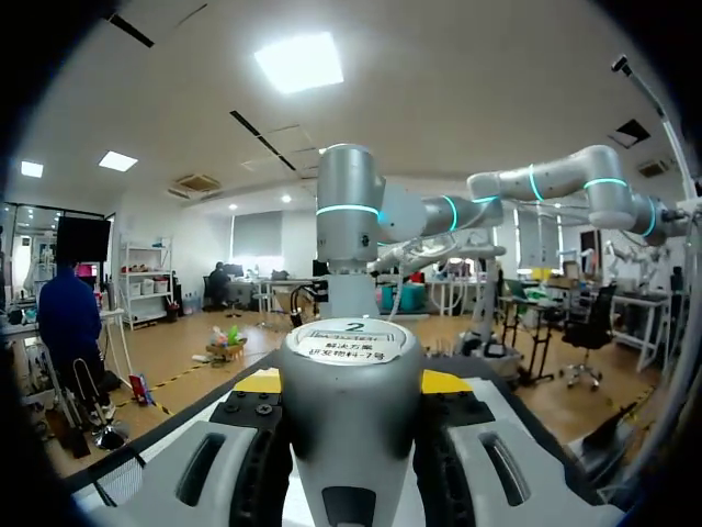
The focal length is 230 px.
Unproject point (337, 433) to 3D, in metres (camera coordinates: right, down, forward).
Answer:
(-0.006, 0.051, 0.061)

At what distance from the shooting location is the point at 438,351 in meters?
2.408

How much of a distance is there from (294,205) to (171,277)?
3.130 metres

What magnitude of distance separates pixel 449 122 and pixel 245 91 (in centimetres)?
213.1

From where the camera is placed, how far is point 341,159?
12.75 inches

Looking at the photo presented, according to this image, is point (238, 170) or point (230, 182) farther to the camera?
point (230, 182)

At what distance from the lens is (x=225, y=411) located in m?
0.062

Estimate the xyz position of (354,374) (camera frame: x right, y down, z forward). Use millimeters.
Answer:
(-1, 29, 62)

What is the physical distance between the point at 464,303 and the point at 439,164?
8.885ft

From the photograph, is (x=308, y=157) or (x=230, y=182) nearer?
(x=308, y=157)

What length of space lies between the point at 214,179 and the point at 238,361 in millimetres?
3043

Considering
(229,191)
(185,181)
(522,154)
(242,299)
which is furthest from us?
(242,299)

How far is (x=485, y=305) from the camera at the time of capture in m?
1.915

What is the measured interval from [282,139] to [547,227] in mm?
4857

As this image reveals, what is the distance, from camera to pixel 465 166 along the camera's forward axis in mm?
3117

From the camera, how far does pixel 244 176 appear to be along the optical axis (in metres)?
3.393

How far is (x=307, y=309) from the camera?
4.055 metres

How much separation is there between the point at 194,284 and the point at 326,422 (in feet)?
18.469

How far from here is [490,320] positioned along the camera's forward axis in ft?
6.217

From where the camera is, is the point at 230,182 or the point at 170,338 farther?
the point at 230,182

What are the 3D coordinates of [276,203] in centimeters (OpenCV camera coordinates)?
(-174.4, -149.6, 471.9)

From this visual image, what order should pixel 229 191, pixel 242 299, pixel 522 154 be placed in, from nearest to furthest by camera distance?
1. pixel 522 154
2. pixel 229 191
3. pixel 242 299

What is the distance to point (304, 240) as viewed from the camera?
16.673ft
